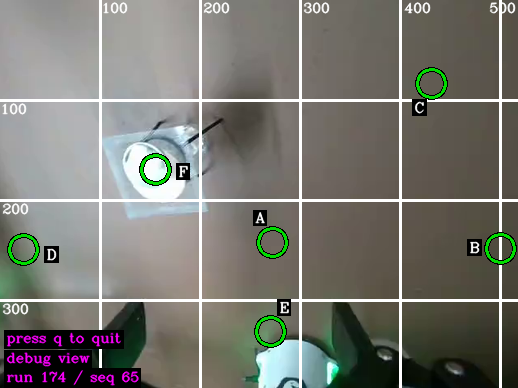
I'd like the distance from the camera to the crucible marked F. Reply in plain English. The depth is 0.439 metres.
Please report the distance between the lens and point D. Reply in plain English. The camera is 0.742 metres from point D.
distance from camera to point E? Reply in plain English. I'd estimate 0.717 metres.
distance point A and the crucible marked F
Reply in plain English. The distance is about 0.276 metres.
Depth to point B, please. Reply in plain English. Approximately 0.540 metres.
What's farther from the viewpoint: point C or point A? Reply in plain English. Point A is the farther one.
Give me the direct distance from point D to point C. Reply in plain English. It comes to 0.903 metres.
